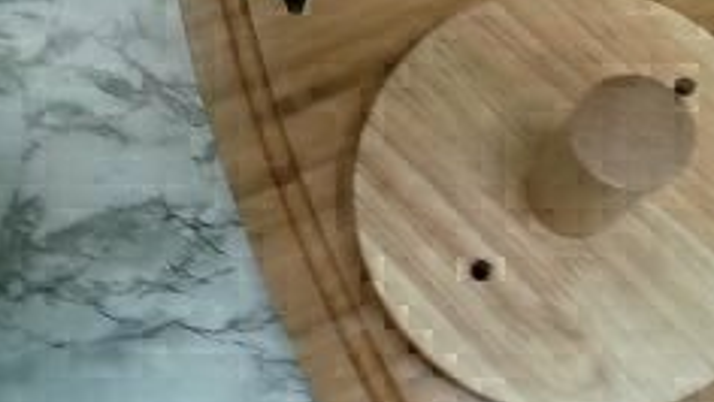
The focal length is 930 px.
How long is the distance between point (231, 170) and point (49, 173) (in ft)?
0.235

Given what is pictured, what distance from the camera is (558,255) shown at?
294mm

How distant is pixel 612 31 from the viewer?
309 millimetres

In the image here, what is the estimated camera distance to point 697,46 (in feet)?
1.010

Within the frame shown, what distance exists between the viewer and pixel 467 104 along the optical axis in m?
0.304

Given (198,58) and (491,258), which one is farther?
(198,58)

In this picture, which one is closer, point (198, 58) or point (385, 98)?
point (385, 98)

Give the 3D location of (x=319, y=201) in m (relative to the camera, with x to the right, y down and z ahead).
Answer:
(-0.013, 0.000, 0.322)

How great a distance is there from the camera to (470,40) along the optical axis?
309 mm

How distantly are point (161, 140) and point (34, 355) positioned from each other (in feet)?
0.288

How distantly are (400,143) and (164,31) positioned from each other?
112mm

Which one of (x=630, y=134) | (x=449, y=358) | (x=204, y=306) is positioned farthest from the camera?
(x=204, y=306)

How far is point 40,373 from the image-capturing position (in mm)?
328

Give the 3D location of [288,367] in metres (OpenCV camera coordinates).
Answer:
(-0.024, 0.058, 0.328)

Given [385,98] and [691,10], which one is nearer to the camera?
[385,98]

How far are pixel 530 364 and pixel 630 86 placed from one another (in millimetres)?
96

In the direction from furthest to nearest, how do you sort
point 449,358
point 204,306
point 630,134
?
point 204,306 → point 449,358 → point 630,134

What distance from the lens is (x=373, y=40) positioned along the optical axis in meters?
0.335

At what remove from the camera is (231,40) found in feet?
1.097

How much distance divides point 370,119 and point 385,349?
7.7cm

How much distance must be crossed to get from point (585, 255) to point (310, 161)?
98 millimetres

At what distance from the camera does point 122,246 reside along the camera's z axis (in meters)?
0.337

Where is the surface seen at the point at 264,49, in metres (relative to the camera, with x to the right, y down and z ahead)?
(-0.033, -0.054, 0.334)
